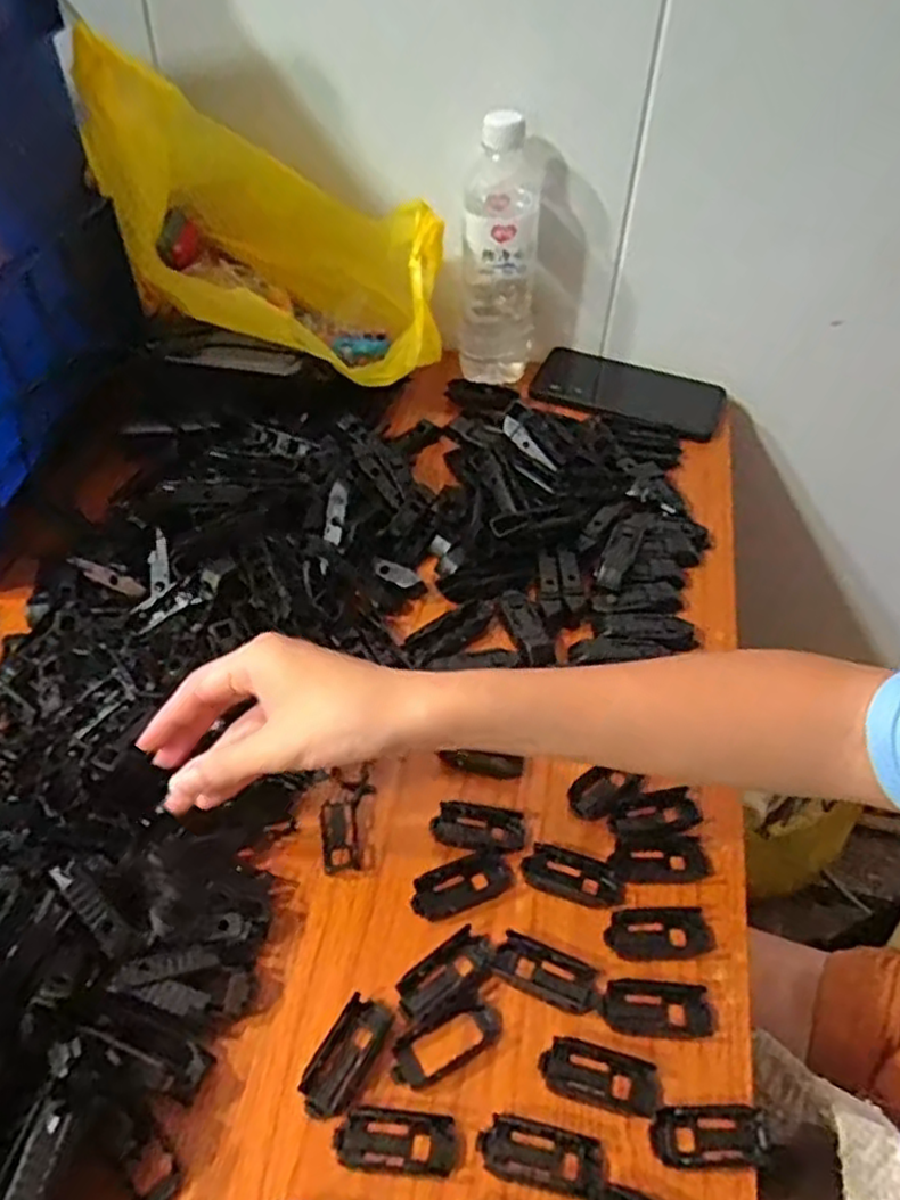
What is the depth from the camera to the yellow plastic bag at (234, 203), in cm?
61.5
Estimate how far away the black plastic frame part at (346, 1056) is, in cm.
35.8
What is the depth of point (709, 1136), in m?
0.333
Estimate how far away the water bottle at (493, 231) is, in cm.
67.6
